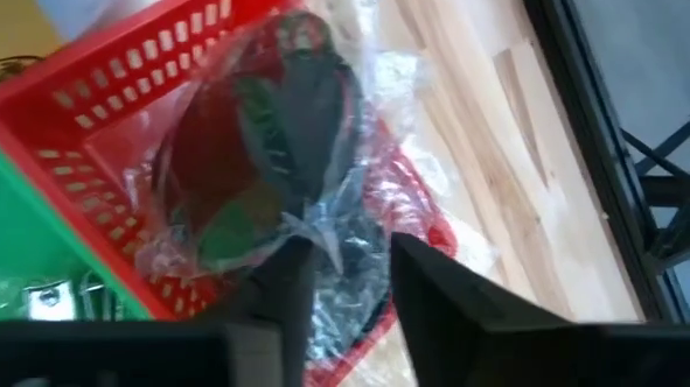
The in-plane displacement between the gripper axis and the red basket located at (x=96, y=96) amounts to 9.5 centimetres to the left and 3.5 centimetres up.
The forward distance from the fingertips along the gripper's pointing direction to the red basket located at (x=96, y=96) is 5.0 centimetres.
